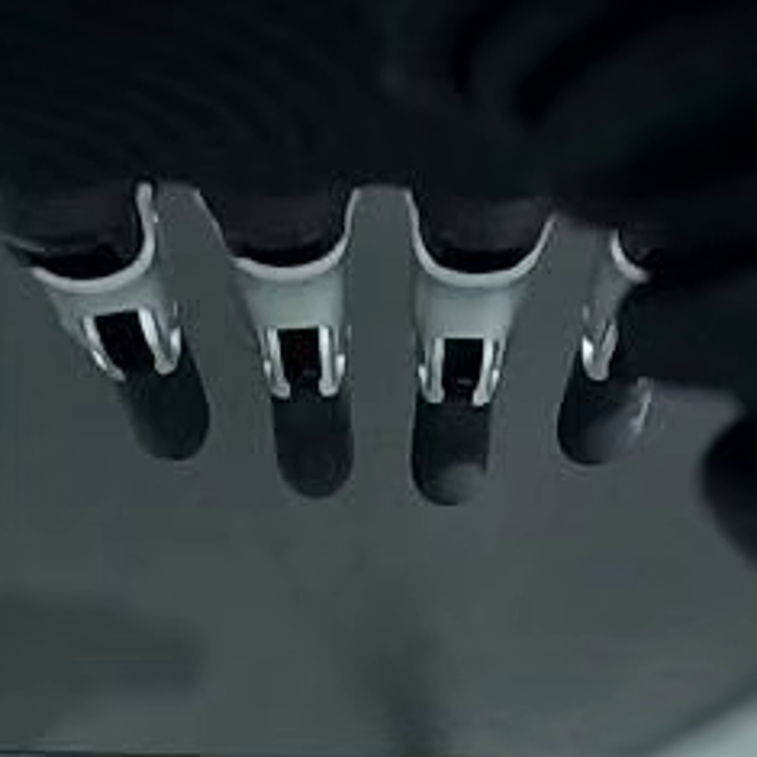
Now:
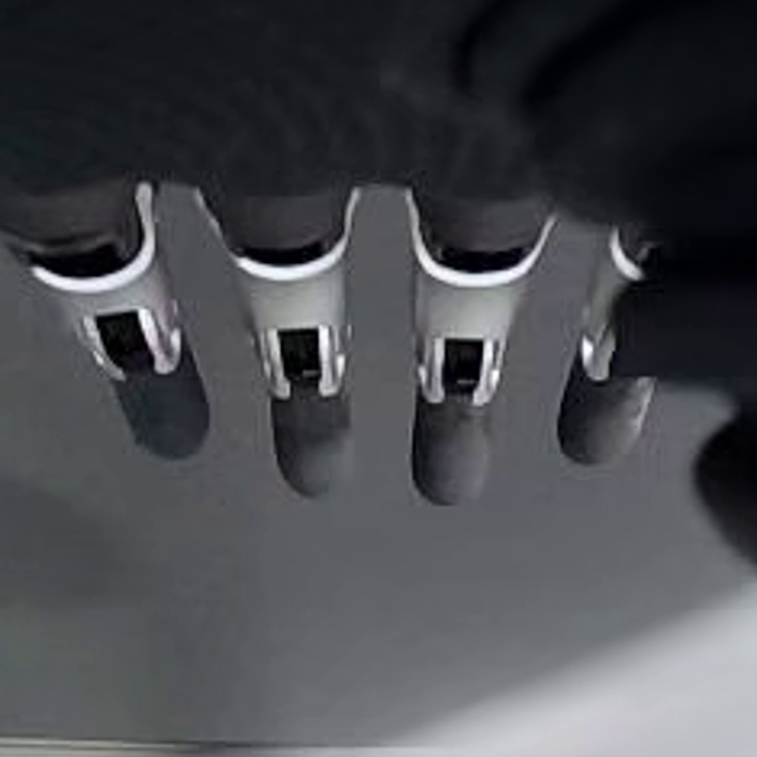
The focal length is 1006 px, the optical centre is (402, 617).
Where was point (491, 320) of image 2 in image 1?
on the gripper
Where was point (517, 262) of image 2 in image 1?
on the gripper
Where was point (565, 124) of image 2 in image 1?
on the gripper
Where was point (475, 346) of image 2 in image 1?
on the gripper
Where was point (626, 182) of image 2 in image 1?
on the gripper
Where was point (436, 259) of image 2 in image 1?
on the gripper
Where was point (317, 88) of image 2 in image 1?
on the gripper
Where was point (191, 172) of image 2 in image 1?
on the gripper
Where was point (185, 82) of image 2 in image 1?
on the gripper
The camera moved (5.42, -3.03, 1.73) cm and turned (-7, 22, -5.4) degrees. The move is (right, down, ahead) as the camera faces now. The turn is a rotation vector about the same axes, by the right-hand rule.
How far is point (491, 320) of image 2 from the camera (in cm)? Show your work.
In image 1: it moves with the camera, so can't triangulate
Estimated depth ≈ 14.6 cm
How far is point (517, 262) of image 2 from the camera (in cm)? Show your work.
In image 1: it moves with the camera, so can't triangulate
Estimated depth ≈ 13.0 cm
